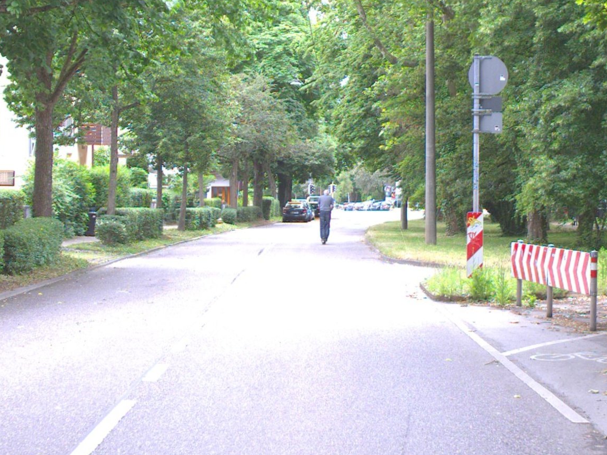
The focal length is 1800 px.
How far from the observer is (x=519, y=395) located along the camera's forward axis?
14.2 m

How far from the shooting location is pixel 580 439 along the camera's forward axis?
1168 cm

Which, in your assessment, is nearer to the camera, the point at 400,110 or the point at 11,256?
the point at 11,256

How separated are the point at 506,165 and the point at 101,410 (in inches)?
1695

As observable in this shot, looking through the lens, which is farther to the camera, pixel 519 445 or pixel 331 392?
pixel 331 392

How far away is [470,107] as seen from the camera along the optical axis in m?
55.0

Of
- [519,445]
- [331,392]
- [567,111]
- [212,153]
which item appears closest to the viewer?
[519,445]

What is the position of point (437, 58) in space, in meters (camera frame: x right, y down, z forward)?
(4.23, -5.31, 56.89)

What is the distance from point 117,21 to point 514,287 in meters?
16.5

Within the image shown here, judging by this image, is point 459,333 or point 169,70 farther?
point 169,70

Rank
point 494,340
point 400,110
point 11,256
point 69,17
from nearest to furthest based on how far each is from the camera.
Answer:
1. point 494,340
2. point 11,256
3. point 69,17
4. point 400,110

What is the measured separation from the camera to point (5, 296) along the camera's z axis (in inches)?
1047

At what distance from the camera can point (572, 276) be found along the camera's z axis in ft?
76.3

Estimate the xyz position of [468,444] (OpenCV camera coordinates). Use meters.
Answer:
(1.05, 1.37, 11.48)

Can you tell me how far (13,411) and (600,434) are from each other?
416 centimetres

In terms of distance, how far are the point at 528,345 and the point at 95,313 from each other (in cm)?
687

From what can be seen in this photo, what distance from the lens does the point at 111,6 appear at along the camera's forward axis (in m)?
32.8

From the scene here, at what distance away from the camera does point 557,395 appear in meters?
14.3

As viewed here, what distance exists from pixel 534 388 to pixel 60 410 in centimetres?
410

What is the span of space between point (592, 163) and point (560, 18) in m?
3.58

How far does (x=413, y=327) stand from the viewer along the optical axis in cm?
2180

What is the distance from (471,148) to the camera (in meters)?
64.0

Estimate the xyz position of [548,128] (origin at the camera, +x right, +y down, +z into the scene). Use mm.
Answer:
(5851, -2349, 43075)
